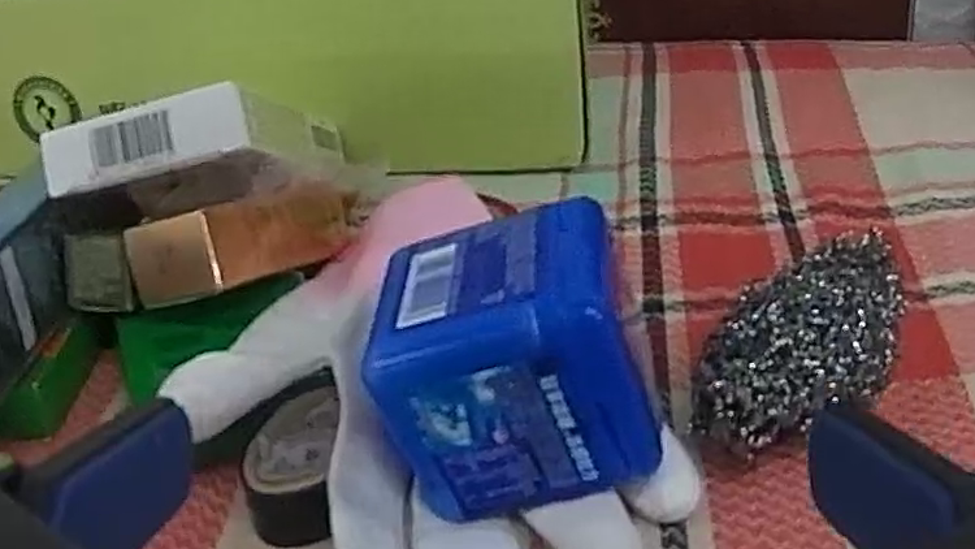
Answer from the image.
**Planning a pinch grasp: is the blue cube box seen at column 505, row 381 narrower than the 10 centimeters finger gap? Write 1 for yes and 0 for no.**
1

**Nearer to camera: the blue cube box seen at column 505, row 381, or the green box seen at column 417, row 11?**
The blue cube box

